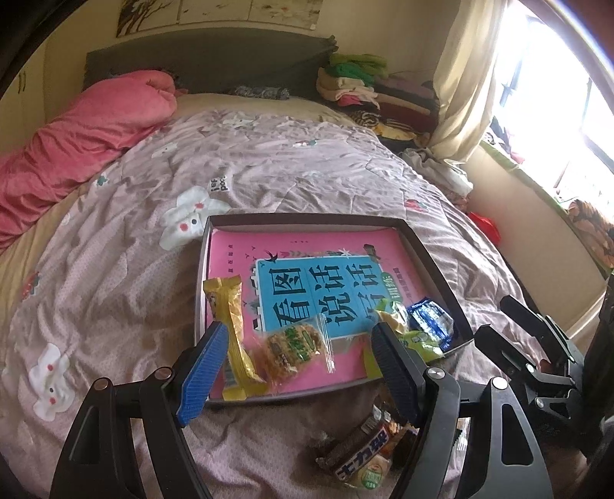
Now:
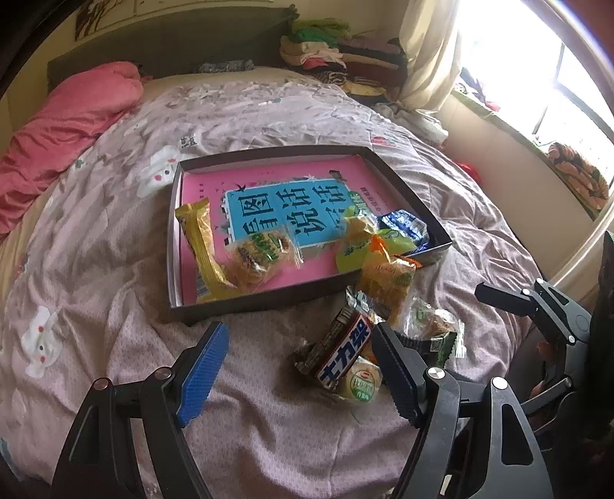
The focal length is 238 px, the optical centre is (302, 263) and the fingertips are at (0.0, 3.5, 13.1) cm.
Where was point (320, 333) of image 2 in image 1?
[341, 431]
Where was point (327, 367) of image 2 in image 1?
[344, 466]
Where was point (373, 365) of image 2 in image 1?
[383, 459]
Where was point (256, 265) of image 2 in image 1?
[288, 366]
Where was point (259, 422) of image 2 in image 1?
out of view
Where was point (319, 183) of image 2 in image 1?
[353, 260]
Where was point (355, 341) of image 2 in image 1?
[374, 447]
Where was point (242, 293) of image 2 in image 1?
[271, 389]
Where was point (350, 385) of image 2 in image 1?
[361, 477]
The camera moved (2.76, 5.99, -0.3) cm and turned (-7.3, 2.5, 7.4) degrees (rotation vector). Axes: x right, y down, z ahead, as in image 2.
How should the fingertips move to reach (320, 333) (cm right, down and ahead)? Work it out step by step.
Match in image 1: (341, 431)
Lens distortion: too large to triangulate
Depth ≈ 19.5 cm
Right of the camera ≈ 1.6 cm
Down from the camera ≈ 6.0 cm
From the fingertips = (right, down, depth) − fingertips = (1.6, 6.0, 19.5) − (0.0, 3.5, 13.1) = (1.6, 2.5, 6.4) cm
Between the fingers? no
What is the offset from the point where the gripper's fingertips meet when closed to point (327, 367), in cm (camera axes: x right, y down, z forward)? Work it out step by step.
Match in image 1: (344, 466)
Lens distortion: too large to triangulate
Depth ≈ 15.0 cm
Right of the camera ≈ 1.7 cm
Down from the camera ≈ 7.1 cm
From the fingertips = (right, down, depth) − fingertips = (1.7, 7.1, 15.0) − (0.0, 3.5, 13.1) = (1.7, 3.6, 1.9) cm
Between the fingers? no
